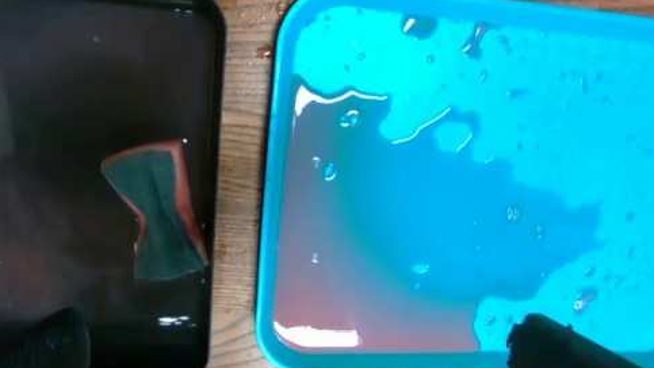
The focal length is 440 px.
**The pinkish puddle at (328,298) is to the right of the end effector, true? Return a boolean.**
true

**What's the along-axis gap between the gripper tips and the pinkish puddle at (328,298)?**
20.7 cm

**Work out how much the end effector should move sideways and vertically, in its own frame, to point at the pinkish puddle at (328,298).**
2.1 cm to the right, 17.3 cm down

